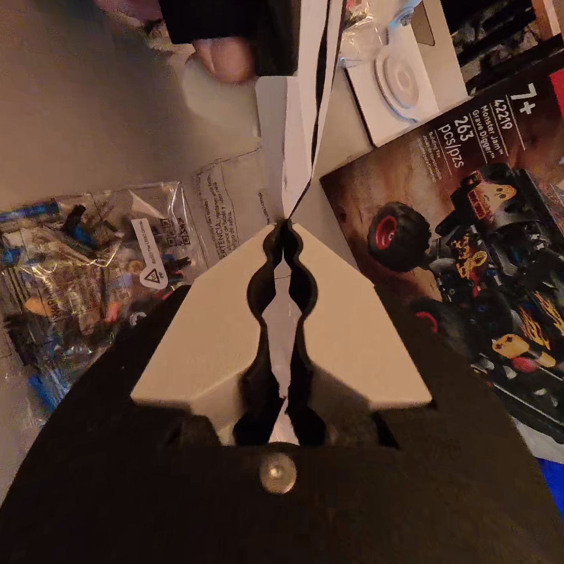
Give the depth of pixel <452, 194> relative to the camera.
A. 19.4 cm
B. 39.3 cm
A. 19.4 cm
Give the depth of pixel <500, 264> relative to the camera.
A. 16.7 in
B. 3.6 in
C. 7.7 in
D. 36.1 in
C. 7.7 in
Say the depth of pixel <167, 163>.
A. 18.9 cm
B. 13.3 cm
A. 18.9 cm
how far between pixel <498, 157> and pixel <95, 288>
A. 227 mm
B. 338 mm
A. 227 mm
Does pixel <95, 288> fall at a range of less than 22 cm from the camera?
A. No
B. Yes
B. Yes
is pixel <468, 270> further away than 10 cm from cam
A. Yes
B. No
A. Yes
